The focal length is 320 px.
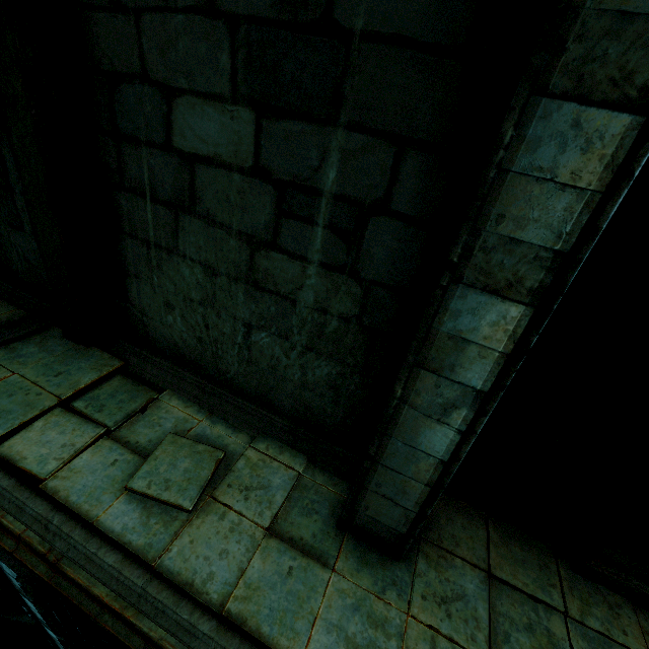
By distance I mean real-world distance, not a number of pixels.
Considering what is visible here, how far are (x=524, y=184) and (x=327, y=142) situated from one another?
1.74 meters

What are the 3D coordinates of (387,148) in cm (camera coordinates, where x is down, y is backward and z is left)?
(-151, -279, -54)

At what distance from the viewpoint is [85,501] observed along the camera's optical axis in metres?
3.46

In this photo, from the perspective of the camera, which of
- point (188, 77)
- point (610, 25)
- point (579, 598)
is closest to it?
point (610, 25)

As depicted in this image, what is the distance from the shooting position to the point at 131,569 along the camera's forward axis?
2959 mm

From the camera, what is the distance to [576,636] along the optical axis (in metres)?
3.31

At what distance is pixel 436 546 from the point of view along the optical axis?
3.79 meters

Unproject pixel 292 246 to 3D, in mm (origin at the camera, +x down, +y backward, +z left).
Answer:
(-848, -3549, 349)

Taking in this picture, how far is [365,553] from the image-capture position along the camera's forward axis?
3.58 m

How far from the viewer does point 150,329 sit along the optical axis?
5156mm

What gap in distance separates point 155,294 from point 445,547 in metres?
5.03

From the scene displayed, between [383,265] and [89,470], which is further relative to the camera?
[89,470]

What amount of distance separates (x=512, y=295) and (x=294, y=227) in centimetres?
218

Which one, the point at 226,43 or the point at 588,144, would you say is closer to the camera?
the point at 588,144

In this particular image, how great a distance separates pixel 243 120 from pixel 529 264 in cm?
286

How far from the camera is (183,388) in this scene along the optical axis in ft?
16.3

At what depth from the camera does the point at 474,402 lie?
103 inches

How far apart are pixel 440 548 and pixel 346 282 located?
3.27 metres

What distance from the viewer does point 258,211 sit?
353cm

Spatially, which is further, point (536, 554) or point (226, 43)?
point (536, 554)

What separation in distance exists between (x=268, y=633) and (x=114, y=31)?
5950 millimetres

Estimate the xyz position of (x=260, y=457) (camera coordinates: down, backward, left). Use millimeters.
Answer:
(1758, -4277, 849)

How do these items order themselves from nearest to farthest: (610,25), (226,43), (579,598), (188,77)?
1. (610,25)
2. (226,43)
3. (188,77)
4. (579,598)
